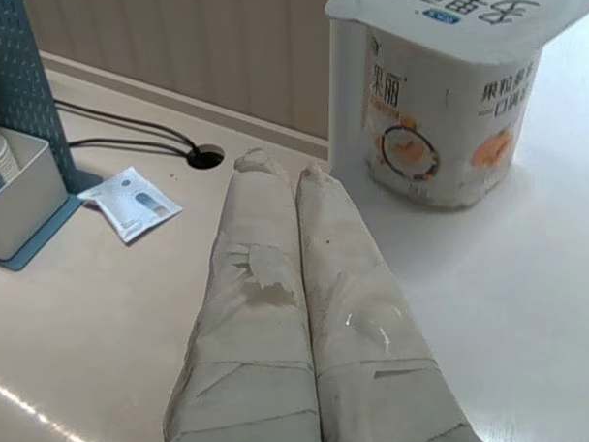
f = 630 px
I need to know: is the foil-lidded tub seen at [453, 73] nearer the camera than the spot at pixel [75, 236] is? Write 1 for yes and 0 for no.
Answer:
1
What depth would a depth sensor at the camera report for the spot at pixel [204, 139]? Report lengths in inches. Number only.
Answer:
39.4
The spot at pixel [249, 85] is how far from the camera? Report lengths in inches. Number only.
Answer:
37.7
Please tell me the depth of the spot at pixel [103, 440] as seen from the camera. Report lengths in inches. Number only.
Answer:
25.4
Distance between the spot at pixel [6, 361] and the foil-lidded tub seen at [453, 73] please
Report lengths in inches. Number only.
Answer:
27.4
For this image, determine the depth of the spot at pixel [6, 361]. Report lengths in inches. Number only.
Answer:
28.2
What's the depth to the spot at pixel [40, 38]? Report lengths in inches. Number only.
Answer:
45.8
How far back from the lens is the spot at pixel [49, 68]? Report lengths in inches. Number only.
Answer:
45.6
